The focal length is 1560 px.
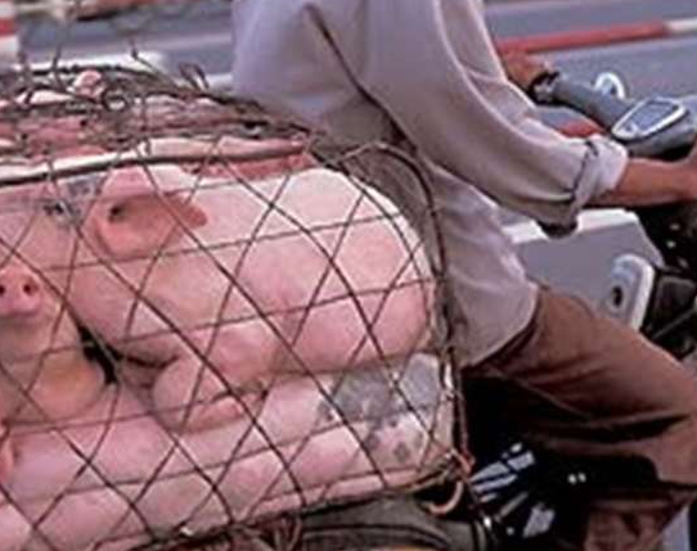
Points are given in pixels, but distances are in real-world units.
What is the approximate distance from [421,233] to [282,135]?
246mm

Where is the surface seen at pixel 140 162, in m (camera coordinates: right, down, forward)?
(-0.24, -0.13, 1.85)

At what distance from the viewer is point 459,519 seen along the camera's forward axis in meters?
2.43

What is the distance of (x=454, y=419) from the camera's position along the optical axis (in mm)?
2075

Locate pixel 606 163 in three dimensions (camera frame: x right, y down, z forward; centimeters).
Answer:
(37, -16, 225)

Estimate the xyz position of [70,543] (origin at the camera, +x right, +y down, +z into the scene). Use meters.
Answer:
(-0.32, 0.31, 1.86)

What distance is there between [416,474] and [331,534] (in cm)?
23

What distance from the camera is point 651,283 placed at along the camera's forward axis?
2628 mm

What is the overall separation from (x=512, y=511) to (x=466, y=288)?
47 centimetres

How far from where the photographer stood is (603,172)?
224 centimetres

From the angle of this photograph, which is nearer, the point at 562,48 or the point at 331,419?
the point at 331,419

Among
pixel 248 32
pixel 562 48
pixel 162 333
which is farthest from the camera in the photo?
pixel 562 48

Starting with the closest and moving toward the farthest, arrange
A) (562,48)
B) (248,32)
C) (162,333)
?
(162,333) < (248,32) < (562,48)

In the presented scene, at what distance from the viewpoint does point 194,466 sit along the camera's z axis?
1.89 metres

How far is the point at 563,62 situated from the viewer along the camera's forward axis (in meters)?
10.1

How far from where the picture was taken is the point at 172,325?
1.85m

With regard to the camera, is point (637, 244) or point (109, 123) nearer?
point (109, 123)

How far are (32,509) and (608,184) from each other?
935 millimetres

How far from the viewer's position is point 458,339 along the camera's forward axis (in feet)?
7.19

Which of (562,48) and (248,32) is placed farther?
(562,48)

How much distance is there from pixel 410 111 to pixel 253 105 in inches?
8.4

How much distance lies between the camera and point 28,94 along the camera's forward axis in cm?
215

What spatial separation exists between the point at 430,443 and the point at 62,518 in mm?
479
